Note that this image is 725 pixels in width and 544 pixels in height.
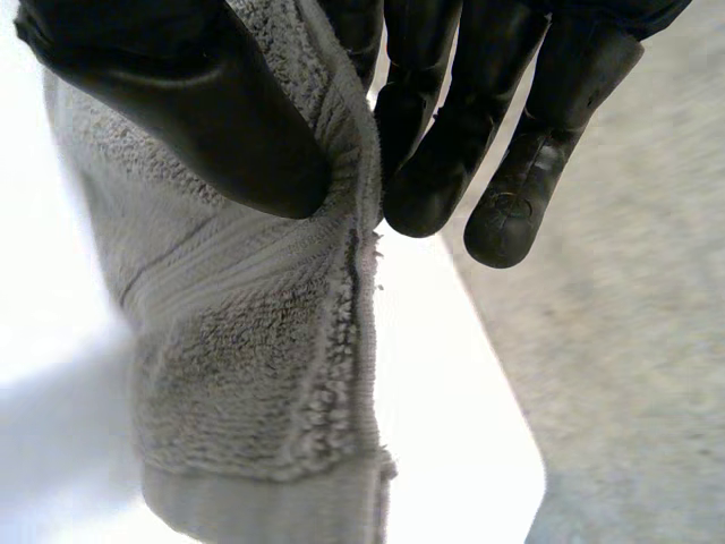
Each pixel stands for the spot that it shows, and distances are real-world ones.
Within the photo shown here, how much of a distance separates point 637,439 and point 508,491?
0.628 ft

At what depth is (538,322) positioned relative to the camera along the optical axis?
66.1 centimetres

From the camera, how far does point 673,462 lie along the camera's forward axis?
0.587 meters

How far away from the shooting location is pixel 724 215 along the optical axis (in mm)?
515

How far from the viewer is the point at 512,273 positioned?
0.672m

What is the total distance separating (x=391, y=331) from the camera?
56.7 centimetres

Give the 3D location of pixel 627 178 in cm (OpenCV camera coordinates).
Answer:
(34.2, -11.4, 56.5)

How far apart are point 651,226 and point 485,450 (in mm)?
363

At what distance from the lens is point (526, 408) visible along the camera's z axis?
2.278 feet

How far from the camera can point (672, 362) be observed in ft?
1.864

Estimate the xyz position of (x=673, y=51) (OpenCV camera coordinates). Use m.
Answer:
(0.369, -0.254, 0.518)

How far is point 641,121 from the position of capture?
0.546 metres

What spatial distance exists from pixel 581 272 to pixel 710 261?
143mm

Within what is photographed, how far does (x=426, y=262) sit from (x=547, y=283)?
6.96 inches

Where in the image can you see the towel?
[250,329]
